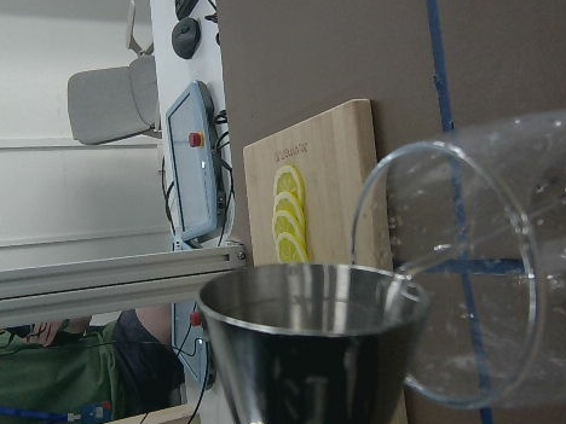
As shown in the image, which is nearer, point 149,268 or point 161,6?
point 149,268

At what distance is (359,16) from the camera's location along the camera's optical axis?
1.567 feet

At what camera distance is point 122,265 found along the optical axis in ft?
2.136

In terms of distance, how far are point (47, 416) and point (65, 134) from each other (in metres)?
1.403

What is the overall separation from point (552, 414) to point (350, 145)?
24.4 centimetres

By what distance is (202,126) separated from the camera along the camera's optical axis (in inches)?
42.01

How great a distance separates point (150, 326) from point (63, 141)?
4.466ft

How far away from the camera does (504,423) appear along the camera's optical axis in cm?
37.7

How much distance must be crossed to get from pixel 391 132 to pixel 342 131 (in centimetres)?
4.8

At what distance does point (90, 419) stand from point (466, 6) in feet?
4.980

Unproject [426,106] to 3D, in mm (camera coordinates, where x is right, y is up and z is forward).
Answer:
(105, 78, 415)

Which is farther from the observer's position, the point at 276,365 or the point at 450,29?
the point at 450,29

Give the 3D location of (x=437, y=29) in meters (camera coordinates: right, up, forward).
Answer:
(0.109, 0.130, 0.399)

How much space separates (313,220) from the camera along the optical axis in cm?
54.1

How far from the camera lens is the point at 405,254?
0.451 m

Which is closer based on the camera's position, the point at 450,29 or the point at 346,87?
the point at 450,29

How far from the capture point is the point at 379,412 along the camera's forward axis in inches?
7.84

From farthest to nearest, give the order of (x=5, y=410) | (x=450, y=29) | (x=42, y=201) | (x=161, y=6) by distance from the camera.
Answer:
1. (x=42, y=201)
2. (x=5, y=410)
3. (x=161, y=6)
4. (x=450, y=29)

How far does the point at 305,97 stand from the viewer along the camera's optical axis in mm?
569

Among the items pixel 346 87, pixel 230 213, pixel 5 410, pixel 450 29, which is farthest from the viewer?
pixel 5 410

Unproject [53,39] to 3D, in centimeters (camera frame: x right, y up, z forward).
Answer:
(-107.2, 80.9, 256.6)

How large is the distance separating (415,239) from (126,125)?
70.28 inches

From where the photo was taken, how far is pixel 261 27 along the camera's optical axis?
646 mm
